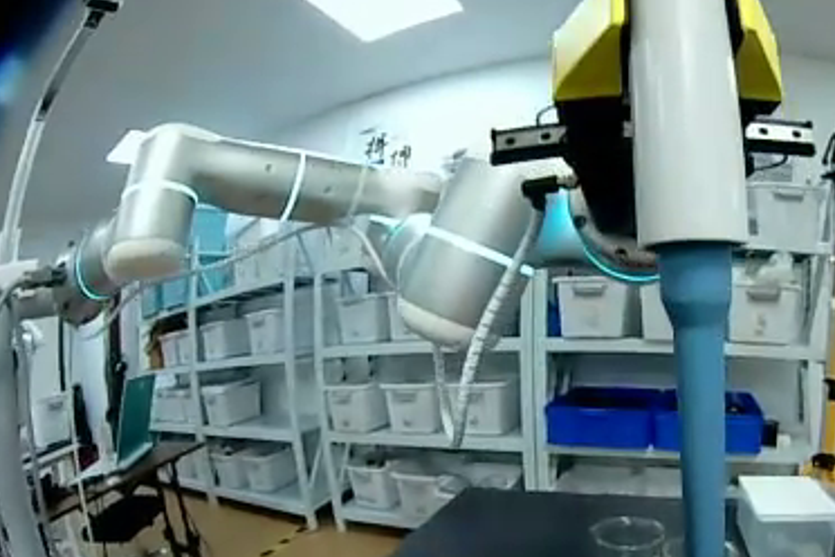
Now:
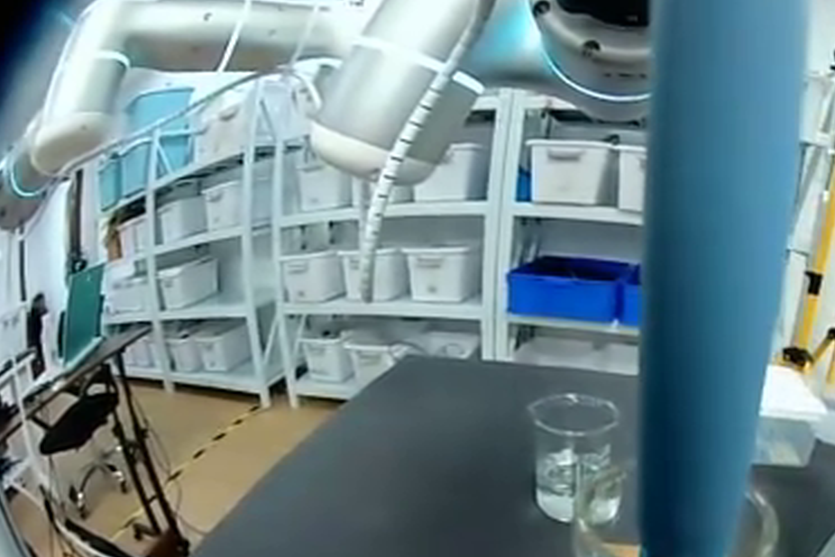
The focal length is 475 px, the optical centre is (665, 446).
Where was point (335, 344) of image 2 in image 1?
[381, 473]
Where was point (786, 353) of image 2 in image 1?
[815, 460]
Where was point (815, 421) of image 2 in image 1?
[834, 520]
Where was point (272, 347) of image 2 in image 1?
[318, 472]
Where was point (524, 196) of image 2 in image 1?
[554, 332]
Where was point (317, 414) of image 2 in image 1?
[365, 538]
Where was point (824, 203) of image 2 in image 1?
[834, 309]
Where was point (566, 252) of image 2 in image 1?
[598, 383]
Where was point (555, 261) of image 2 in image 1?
[588, 392]
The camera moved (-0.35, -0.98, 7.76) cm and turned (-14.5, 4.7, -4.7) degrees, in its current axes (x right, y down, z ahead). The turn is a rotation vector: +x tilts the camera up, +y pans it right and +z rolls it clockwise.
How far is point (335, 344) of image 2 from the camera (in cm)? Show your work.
Same point in image 1: (381, 473)
Lens distortion: too large to triangulate
Depth ≈ 177.0 cm
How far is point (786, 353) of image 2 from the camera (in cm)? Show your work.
Same point in image 1: (815, 460)
Lens distortion: small
Without the rotation = (815, 460) rotated by (14.5, -4.7, 4.7) degrees = (779, 350)
Disparity in x = 779 - 786 = -7 px, too small to triangulate
Depth ≈ 168.5 cm
